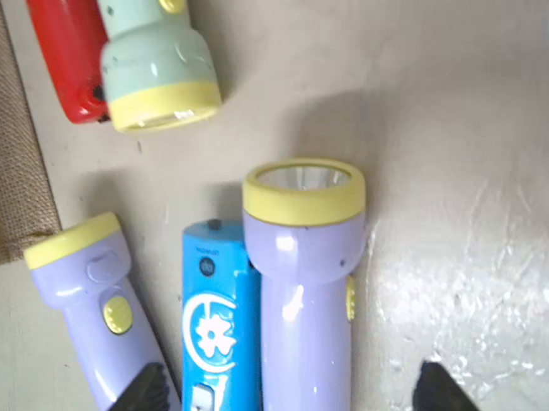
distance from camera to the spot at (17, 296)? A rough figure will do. 315 millimeters
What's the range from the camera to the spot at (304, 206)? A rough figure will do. 140 millimeters
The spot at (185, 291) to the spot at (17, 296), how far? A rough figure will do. 188 millimeters
